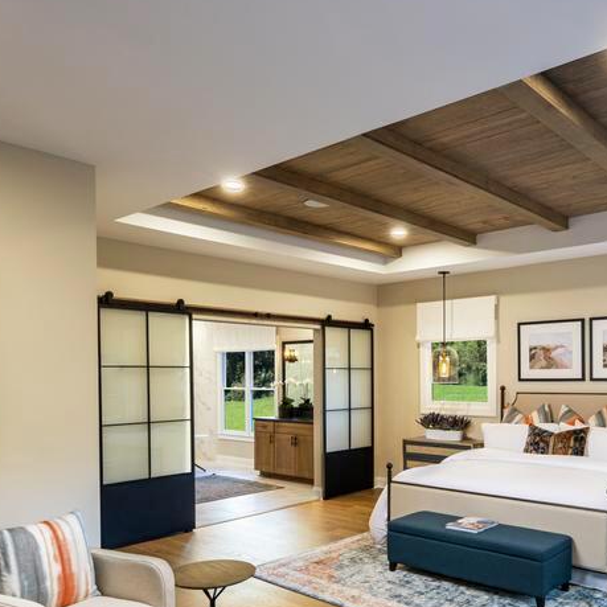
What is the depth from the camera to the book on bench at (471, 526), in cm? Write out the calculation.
Opposite edges: (446, 523), (494, 527)
Actual size across the line of sight ~ 33.2 cm
Size in pixels = sqrt((494 - 446)**2 + (527 - 523)**2) = 48 px
Focal length ~ 620 px
Distance from the camera = focal length * actual size / size in pixels = 620 * 33.2 / 48 = 428.8 cm
